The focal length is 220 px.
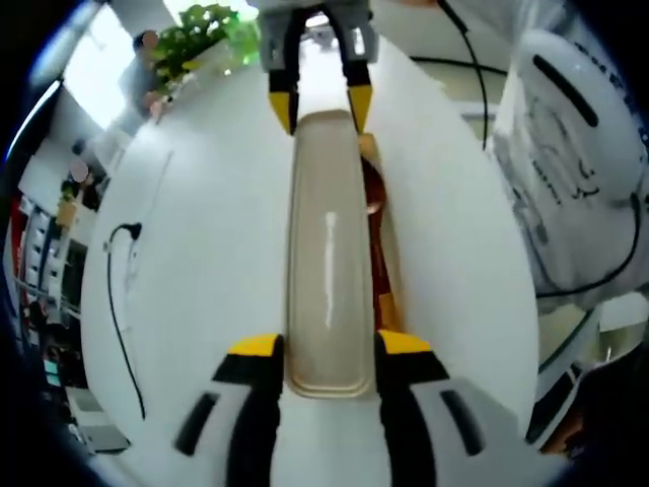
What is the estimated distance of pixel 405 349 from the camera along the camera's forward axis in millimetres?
87

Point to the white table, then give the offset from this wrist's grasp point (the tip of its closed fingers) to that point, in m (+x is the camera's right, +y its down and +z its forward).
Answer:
[203, 254], offset (-0.158, -0.035, 0.107)

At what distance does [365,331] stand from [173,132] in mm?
661

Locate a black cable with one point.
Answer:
(114, 306)

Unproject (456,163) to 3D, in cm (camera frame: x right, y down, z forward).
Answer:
(14.7, -9.1, 20.5)

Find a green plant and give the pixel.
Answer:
(198,36)

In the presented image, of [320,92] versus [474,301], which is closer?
[474,301]

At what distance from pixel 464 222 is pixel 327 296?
6.17 inches

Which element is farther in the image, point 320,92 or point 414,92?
point 320,92

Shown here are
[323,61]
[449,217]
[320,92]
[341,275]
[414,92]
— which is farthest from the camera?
[323,61]

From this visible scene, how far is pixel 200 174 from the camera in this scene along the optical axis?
0.29m

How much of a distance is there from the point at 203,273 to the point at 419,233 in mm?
245

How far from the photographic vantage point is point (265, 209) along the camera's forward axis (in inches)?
9.20

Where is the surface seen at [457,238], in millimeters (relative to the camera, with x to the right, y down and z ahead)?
(121, -3, 177)

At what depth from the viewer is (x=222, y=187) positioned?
265 mm

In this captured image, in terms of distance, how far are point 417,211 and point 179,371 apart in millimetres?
343

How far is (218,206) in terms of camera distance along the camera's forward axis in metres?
0.25

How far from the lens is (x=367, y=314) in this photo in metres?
0.12

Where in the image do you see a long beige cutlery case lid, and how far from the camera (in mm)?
(327, 254), 129 mm

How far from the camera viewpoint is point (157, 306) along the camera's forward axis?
0.22m

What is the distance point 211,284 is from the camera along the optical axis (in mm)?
214

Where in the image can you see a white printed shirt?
(578, 162)
